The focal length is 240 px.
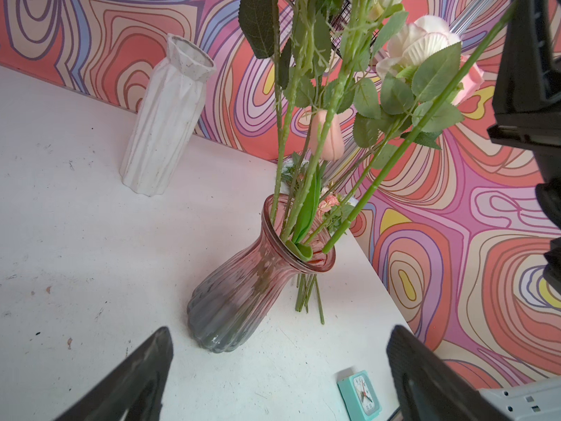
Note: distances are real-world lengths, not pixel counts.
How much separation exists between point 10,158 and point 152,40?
13.53 inches

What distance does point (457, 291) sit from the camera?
67.9 cm

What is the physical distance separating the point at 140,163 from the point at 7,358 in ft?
0.851

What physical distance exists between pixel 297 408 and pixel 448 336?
568 millimetres

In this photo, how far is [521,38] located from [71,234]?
1.568ft

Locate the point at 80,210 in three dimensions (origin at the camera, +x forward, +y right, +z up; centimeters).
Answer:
(34.4, -29.3, 0.1)

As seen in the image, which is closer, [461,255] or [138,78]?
[138,78]

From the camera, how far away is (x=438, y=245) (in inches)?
28.53

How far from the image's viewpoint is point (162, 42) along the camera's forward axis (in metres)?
0.517

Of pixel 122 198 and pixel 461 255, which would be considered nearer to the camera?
pixel 122 198

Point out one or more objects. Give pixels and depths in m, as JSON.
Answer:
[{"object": "vase", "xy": [232, 299], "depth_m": 0.283}]

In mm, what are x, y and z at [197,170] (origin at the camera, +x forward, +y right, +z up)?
(561, -198, 89)

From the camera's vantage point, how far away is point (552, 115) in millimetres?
129

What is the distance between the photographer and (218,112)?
0.676 m

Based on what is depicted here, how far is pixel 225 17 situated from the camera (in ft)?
1.738

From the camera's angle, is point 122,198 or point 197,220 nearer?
point 122,198

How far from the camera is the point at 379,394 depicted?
0.473 meters

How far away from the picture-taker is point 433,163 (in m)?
0.763
